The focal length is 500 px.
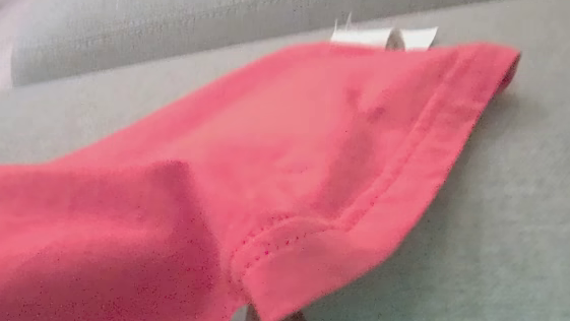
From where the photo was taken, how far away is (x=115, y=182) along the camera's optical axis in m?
0.15

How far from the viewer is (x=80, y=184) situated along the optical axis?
14.6 centimetres

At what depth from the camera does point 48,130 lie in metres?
0.28

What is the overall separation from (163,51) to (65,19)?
0.378ft

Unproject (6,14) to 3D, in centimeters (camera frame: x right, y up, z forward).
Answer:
(-98.2, 50.7, 186.5)

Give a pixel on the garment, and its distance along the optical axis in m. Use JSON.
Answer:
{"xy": [16, 309], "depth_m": 0.115}

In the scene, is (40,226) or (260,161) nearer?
(40,226)

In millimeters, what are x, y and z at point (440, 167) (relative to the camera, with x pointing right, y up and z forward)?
(48, -3, 162)

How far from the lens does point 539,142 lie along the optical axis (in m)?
0.18

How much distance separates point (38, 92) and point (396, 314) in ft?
0.94

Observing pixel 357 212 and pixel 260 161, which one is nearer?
pixel 357 212

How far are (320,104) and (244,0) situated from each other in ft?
1.03

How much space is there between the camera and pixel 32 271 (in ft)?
0.39

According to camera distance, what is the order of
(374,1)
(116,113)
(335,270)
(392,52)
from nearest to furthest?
(335,270)
(392,52)
(116,113)
(374,1)

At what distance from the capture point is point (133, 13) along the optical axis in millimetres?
508

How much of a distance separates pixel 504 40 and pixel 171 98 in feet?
0.53

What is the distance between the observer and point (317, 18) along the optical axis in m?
0.47

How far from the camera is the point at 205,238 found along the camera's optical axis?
14.6 cm
